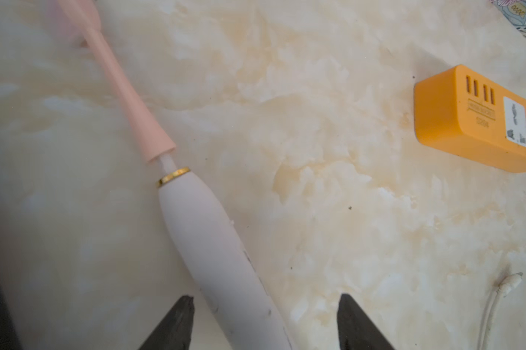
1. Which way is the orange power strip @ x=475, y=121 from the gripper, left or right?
I'd say right.
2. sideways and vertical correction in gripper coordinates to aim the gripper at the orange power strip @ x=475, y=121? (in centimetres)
Shift 14.5 cm right and 3.7 cm up.
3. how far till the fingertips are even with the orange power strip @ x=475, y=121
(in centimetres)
Around 10.7 cm forward.
